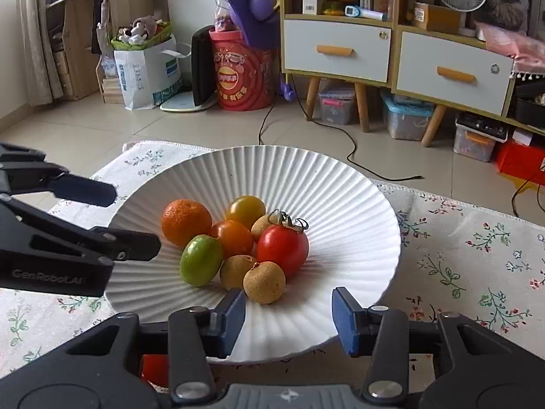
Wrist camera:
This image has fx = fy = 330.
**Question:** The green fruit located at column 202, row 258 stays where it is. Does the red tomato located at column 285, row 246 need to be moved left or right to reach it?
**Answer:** Left

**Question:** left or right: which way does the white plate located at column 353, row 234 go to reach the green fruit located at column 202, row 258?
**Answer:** Left

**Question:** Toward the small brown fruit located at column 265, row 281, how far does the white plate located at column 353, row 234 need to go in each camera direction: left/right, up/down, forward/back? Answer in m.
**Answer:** Left 0.058 m; down 0.025 m; back 0.042 m

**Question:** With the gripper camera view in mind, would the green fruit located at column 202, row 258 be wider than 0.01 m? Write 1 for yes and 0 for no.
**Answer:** 1

